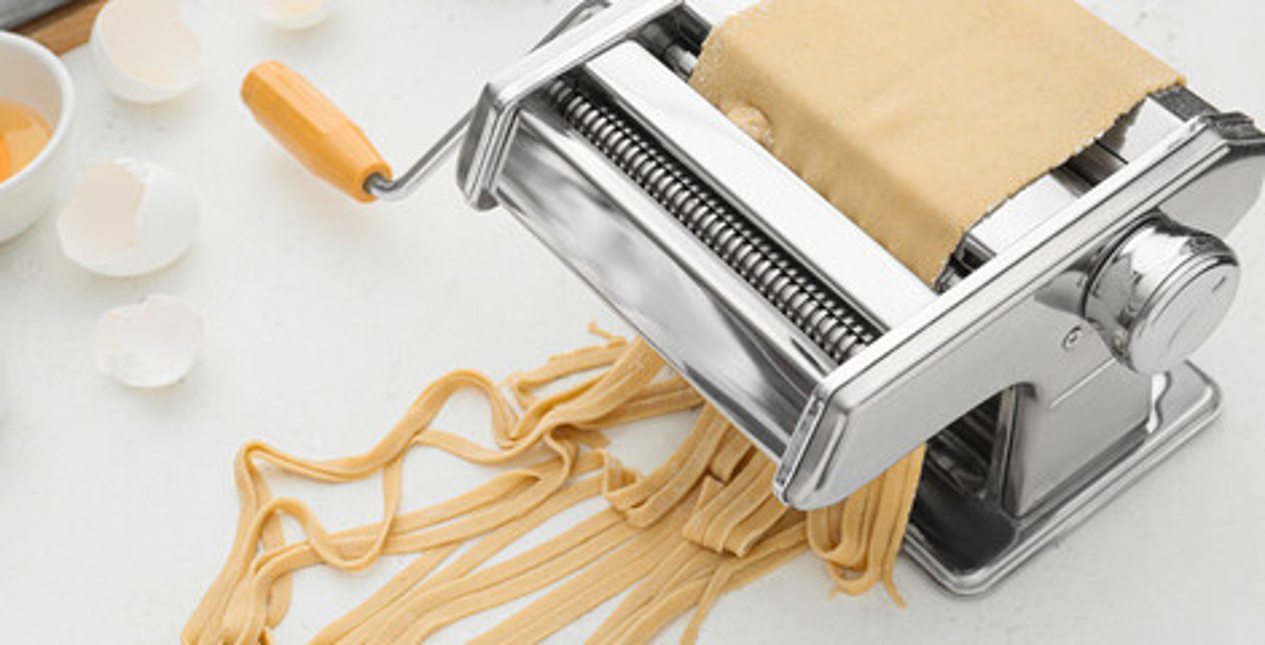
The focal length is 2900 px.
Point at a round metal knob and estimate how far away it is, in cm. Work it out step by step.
Location: (1161, 294)
Opposite edges: (1110, 345), (1215, 237)
Size in the image = √((1215 - 1110)² + (345 - 237)²) = 151 px
True size ≈ 4.2 cm
Depth = focal length × true size / size in the image = 2900 × 4.2 / 151 = 80.7 cm
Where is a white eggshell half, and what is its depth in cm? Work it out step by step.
Location: (127, 219)
Opposite edges: (60, 235), (197, 202)
Size in the image = √((197 - 60)² + (235 - 202)²) = 141 px
True size ≈ 4.7 cm
Depth = focal length × true size / size in the image = 2900 × 4.7 / 141 = 96.7 cm
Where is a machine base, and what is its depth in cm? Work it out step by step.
Location: (1064, 514)
Opposite edges: (930, 573), (1217, 396)
Size in the image = √((1217 - 930)² + (573 - 396)²) = 337 px
True size ≈ 10.7 cm
Depth = focal length × true size / size in the image = 2900 × 10.7 / 337 = 92.1 cm
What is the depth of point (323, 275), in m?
0.997
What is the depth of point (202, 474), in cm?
94.5
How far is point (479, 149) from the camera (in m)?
0.878
